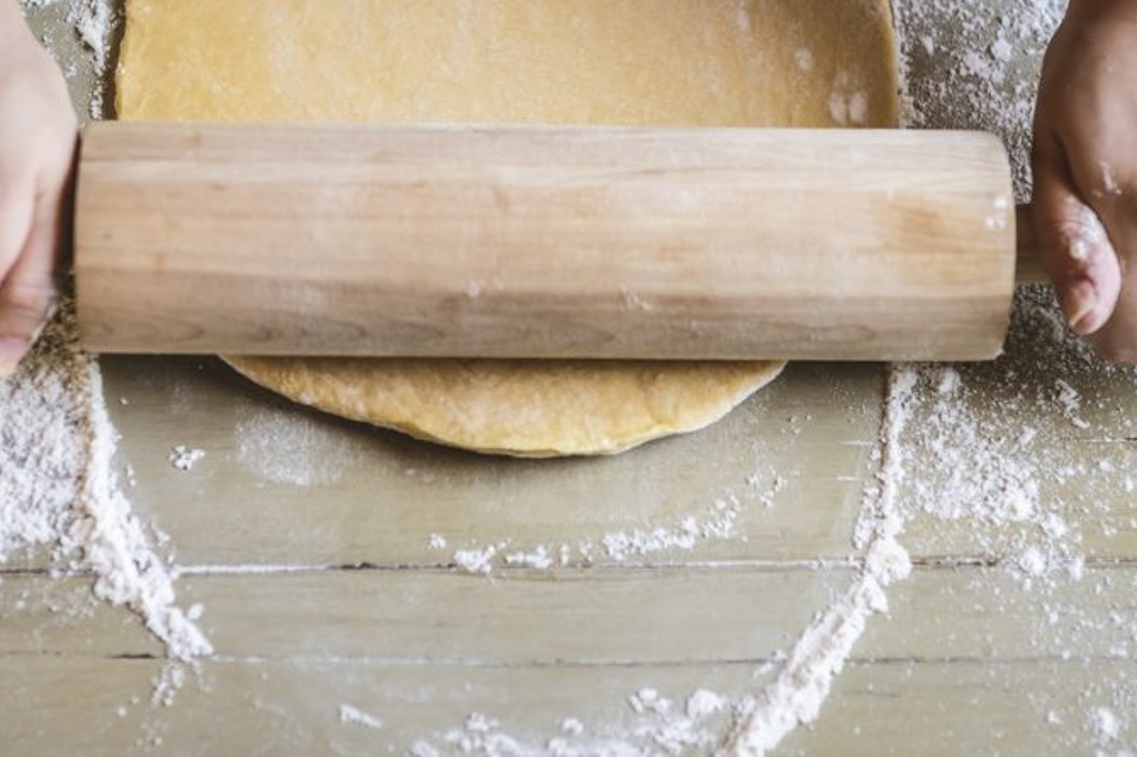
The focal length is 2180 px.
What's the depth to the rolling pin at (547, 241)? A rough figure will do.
About 22in.
